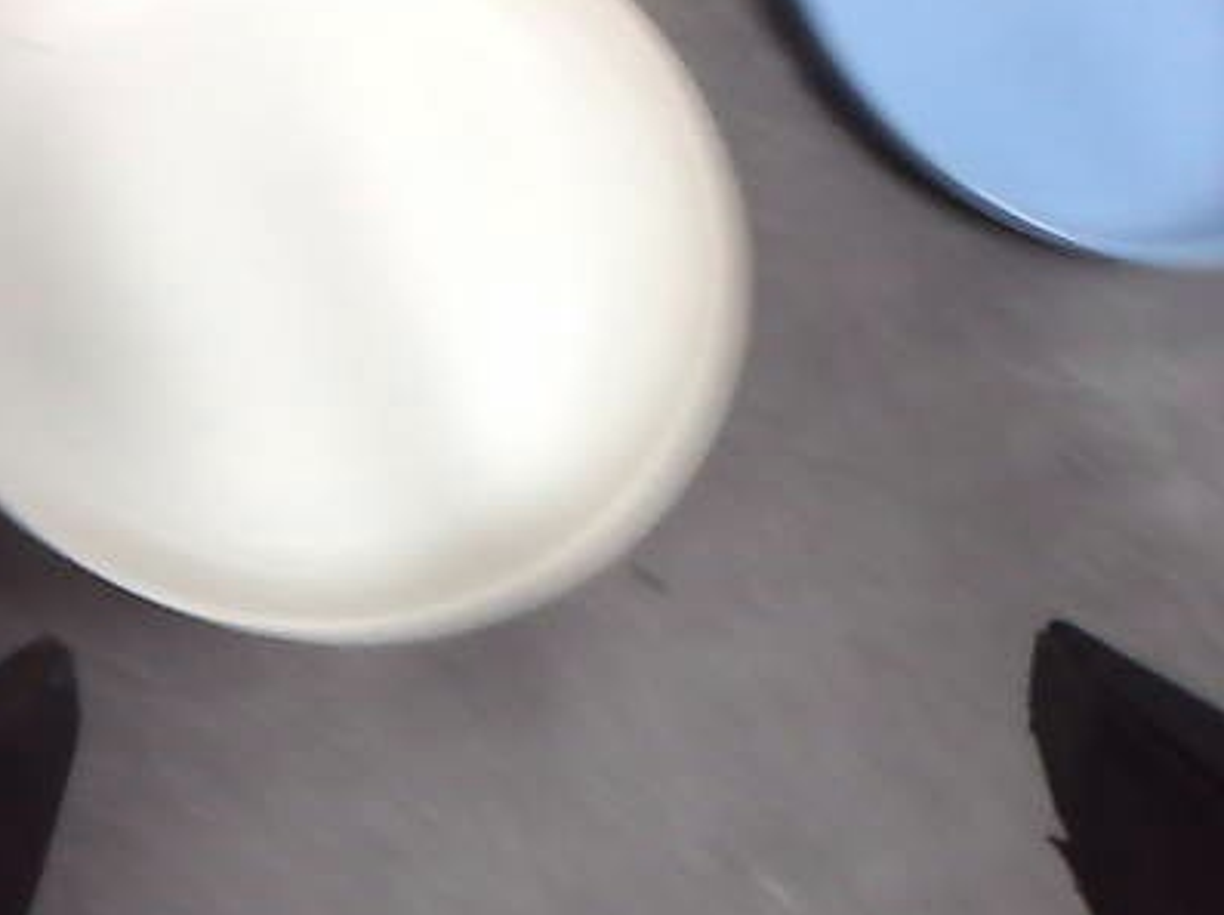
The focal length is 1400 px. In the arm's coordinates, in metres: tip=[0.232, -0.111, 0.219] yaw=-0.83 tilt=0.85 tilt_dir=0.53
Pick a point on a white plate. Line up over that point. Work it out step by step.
White plate: at (294, 217)
Going straight down, the gripper lands at: (355, 889)
Offset right in the picture: about -0.027 m
Offset up in the picture: about 0.155 m
Picture right, in the arm's axes = (cos(yaw), sin(yaw)) = (cos(-0.83), sin(-0.83)) = (0.675, -0.738)
Picture up, in the arm's axes = (-sin(yaw), cos(yaw)) = (0.738, 0.675)
Move = offset right * picture right + offset up * picture up = -0.027 * (0.675, -0.738) + 0.155 * (0.738, 0.675) = (0.096, 0.125) m
New position = tip + move = (0.232, -0.111) + (0.096, 0.125) = (0.328, 0.014) m
Length of the move = sqrt(0.096^2 + 0.125^2) = 0.158 m
Lined up already (within 0.02 m)? 0.158 >= 0.02, so no
